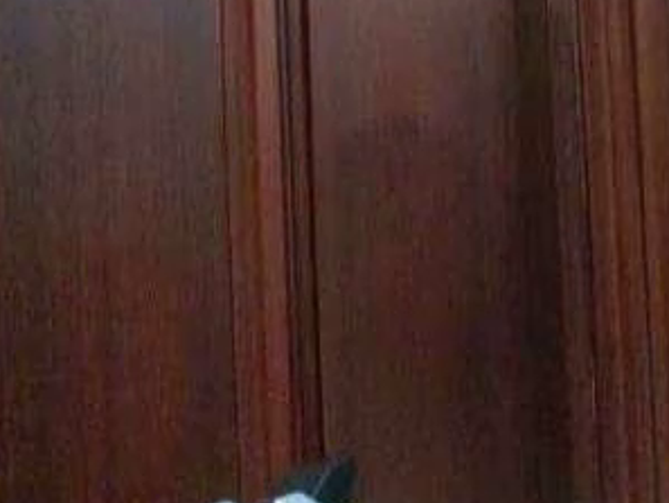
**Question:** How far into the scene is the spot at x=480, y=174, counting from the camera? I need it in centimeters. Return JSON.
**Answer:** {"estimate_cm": 39.4}

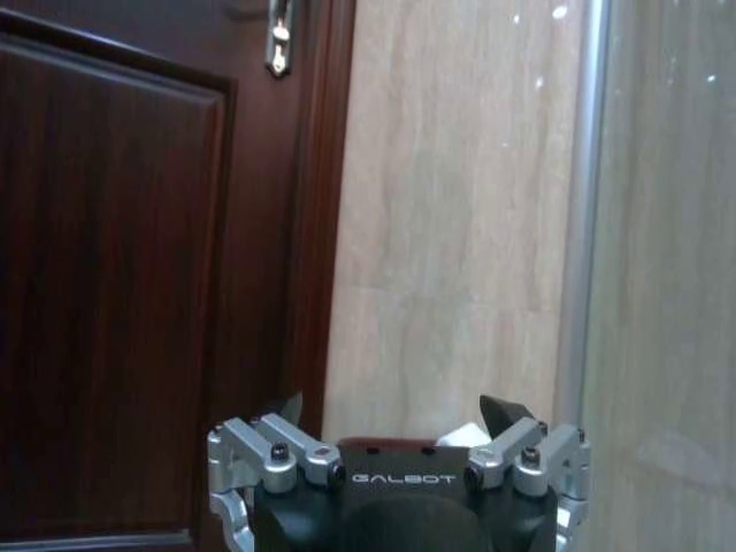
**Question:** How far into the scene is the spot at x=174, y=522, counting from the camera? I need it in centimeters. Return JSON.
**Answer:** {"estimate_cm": 66.3}

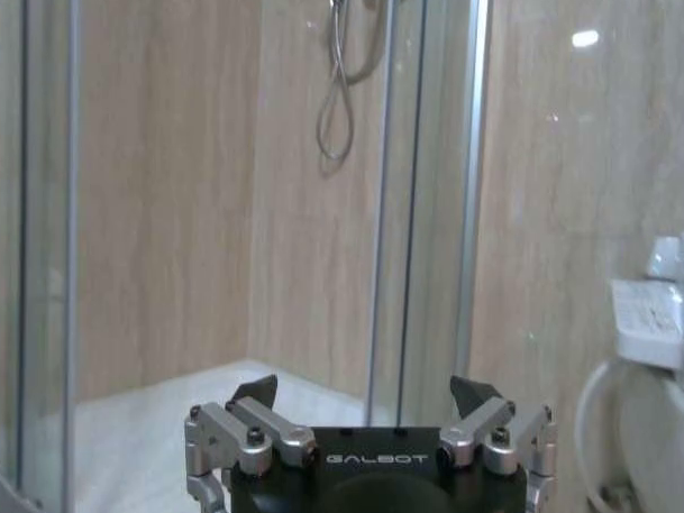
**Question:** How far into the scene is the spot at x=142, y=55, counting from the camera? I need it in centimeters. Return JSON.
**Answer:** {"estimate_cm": 107.2}

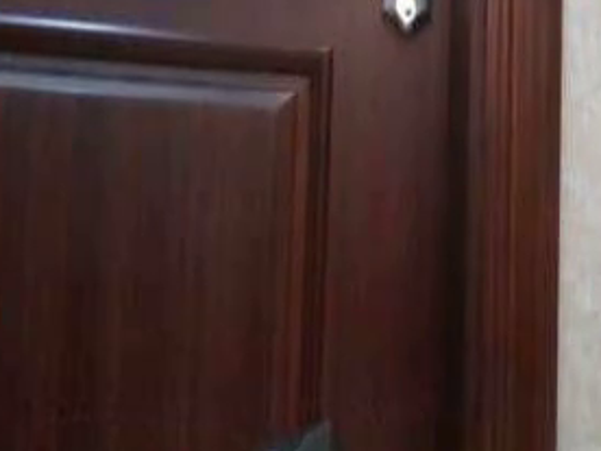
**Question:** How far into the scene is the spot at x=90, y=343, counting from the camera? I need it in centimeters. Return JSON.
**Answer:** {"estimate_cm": 66.1}

